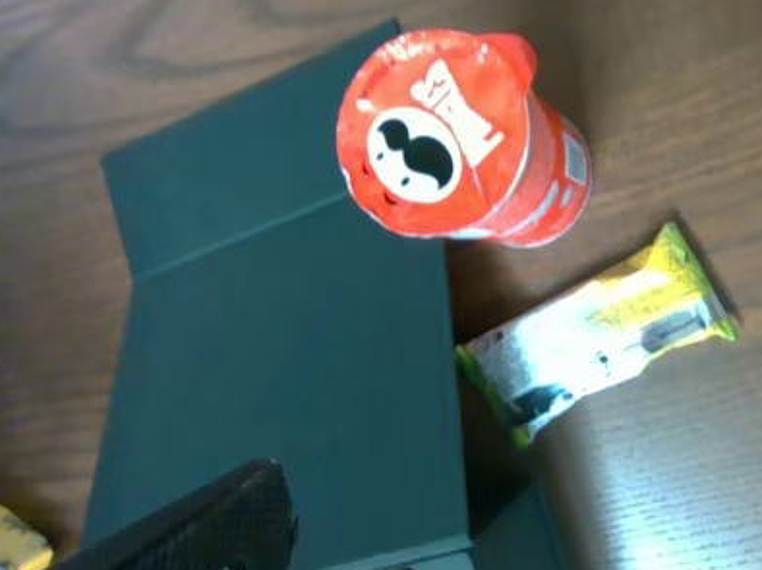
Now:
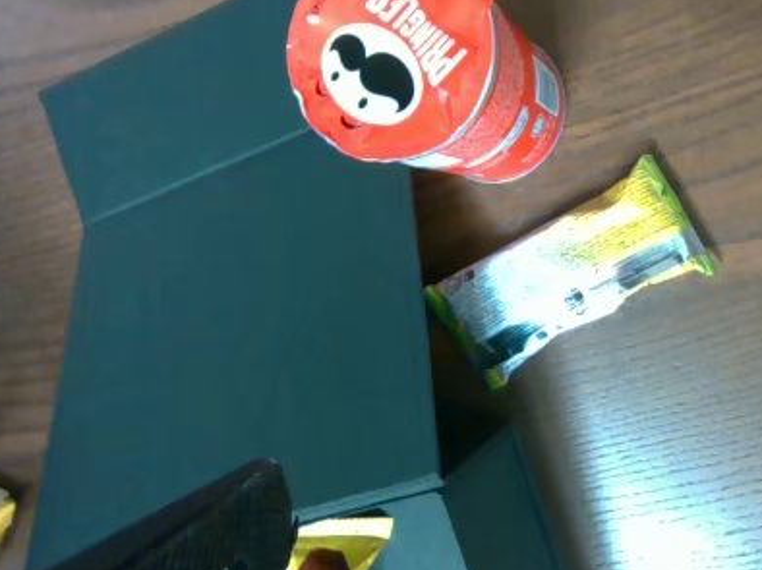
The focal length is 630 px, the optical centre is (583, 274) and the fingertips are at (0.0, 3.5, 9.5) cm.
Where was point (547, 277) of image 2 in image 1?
[574, 339]
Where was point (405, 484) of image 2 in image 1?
[434, 544]
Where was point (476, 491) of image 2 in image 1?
[502, 550]
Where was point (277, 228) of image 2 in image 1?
[318, 289]
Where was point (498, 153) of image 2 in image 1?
[528, 223]
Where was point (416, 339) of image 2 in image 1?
[448, 401]
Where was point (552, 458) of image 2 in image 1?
[576, 518]
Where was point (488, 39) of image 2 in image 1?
[523, 125]
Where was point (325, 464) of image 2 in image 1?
[355, 523]
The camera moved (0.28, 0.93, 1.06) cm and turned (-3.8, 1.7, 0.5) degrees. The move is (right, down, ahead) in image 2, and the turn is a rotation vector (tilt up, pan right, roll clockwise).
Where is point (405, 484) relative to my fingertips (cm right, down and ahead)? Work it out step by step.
In image 1: (434, 544)
Lens distortion: small
With the camera's turn undone = (434, 544) rotated by (3.8, -1.7, -0.5) degrees = (420, 499)
Parallax in x = 420 − 405 = 15 px
Pixels from centre = 420 − 583 = -163 px
Depth = (focal length × move right − pixels from centre × move ahead) ÷ parallax = (630 × 0.28 − (-163) × 1.06) ÷ 15 = (176.4 − (-172.78)) ÷ 15 = 349.18 ÷ 15 = 23.3 cm
Right of the camera = (x − centre x) × depth ÷ focal length = (405 − 583) × 23.3 ÷ 630 = -6.6 cm
Down from the camera = (y − centre y) × depth ÷ focal length = (484 − 274) × 23.3 ÷ 630 = 7.8 cm
Offset = (right, down, depth) − fingertips = (-6.6, 7.8, 23.3) − (0.0, 3.5, 9.5) = (-6.6, 4.3, 13.8) cm
Between the fingers? no
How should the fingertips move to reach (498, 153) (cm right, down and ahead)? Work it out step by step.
In image 1: (528, 223)
Lens distortion: small
With the camera's turn undone = (528, 223) rotated by (3.8, -1.7, -0.5) degrees = (508, 181)
Parallax in y = 181 − 153 = 28 px
Pixels from centre = 181 − 274 = -93 px
Depth = (focal length × move down − pixels from centre × move ahead) ÷ parallax = (630 × 0.93 − (-93) × 1.06) ÷ 28 = (585.9 − (-98.58)) ÷ 28 = 684.48 ÷ 28 = 24.4 cm
Right of the camera = (x − centre x) × depth ÷ focal length = (498 − 583) × 24.4 ÷ 630 = -3.3 cm
Down from the camera = (y − centre y) × depth ÷ focal length = (153 − 274) × 24.4 ÷ 630 = -4.7 cm
Offset = (right, down, depth) − fingertips = (-3.3, -4.7, 24.4) − (0.0, 3.5, 9.5) = (-3.3, -8.2, 14.9) cm
Between the fingers? no
